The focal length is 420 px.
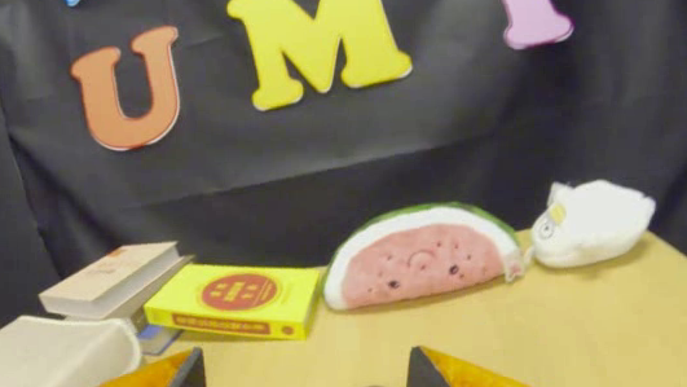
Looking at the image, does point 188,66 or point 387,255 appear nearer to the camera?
point 387,255

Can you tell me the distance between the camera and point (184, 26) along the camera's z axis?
876mm

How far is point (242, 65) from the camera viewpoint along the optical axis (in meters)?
0.88

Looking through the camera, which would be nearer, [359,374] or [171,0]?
[359,374]

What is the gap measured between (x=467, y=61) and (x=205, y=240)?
2.511ft

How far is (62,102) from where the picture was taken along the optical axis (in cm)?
95.1

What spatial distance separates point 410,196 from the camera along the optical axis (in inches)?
35.05

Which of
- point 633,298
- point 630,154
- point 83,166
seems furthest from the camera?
point 83,166

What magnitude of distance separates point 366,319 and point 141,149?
731mm

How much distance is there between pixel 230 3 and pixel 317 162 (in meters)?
0.47

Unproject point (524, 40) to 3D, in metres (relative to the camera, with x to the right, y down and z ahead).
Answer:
(0.393, -0.365, 0.775)

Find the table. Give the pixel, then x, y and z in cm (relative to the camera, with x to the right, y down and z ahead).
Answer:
(643, 341), at (35.6, 20.7, 36.3)

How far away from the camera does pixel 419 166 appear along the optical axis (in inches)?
34.34

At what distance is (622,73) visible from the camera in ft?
2.47

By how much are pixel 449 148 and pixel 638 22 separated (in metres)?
0.60

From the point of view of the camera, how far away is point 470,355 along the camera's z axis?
455 millimetres

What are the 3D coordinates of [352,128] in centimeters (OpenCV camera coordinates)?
(2.0, -15.6, 87.4)

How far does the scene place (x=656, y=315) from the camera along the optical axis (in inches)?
15.63
